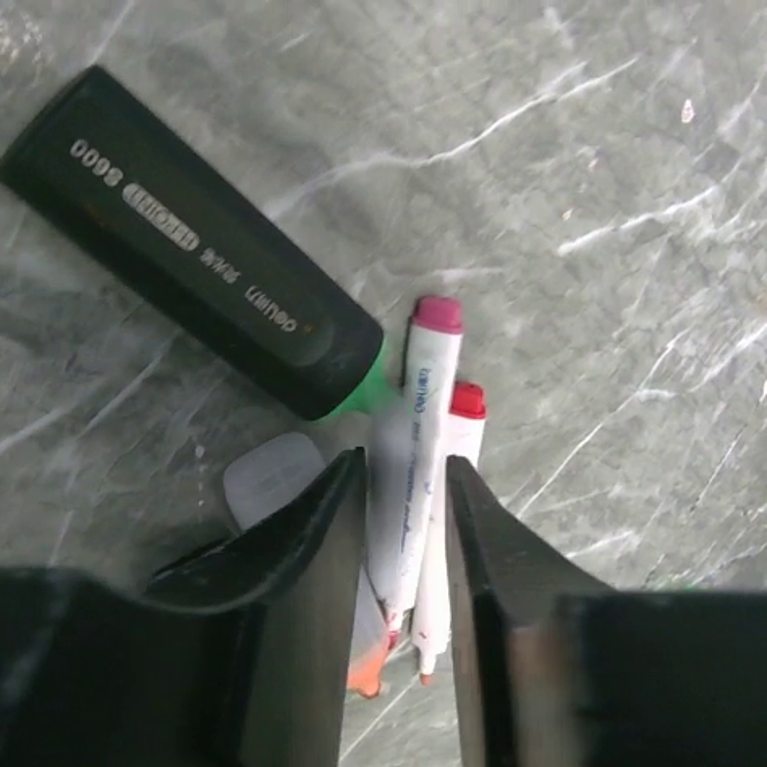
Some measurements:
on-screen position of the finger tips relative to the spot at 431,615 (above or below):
above
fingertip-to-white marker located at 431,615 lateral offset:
right by 0.2 in
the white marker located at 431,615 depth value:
8.0 in
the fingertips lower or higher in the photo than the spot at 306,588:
higher
